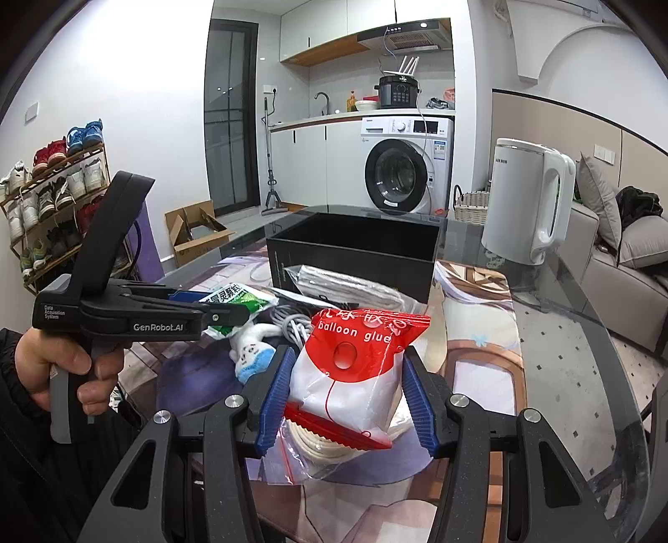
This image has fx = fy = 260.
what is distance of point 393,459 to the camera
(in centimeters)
Estimated at 13.7 cm.

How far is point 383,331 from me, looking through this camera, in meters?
0.106 m from the camera.

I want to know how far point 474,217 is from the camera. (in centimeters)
105.4 cm or so.

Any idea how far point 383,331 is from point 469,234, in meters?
They're about 0.512 m apart.

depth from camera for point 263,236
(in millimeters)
Estimated at 517 mm.

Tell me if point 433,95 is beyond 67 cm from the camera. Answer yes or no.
Yes.

